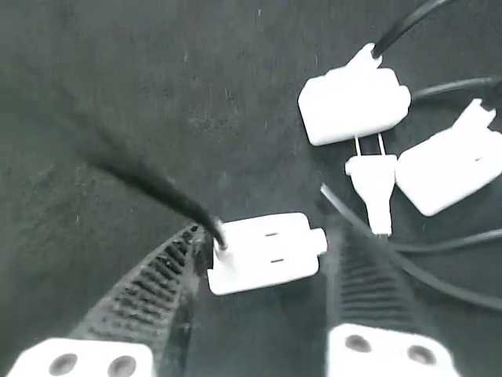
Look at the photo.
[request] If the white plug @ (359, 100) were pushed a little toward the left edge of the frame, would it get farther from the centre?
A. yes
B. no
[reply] B
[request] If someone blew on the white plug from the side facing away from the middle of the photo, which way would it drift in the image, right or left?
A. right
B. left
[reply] B
